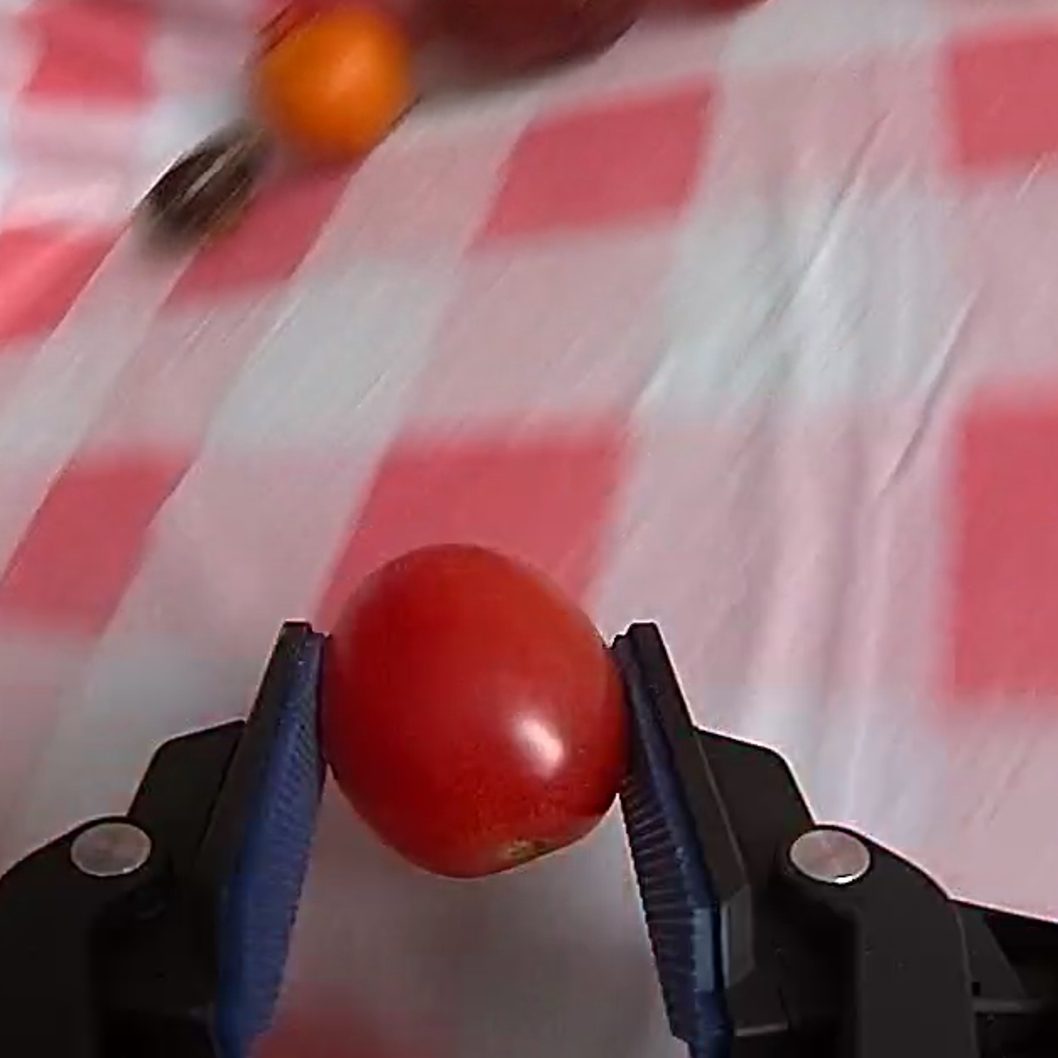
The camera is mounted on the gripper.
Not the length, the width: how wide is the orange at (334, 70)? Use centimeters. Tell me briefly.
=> The width of the orange at (334, 70) is 4.8 centimeters.
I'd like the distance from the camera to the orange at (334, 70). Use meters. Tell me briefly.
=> Measured from the camera, the orange at (334, 70) is 0.290 meters away.
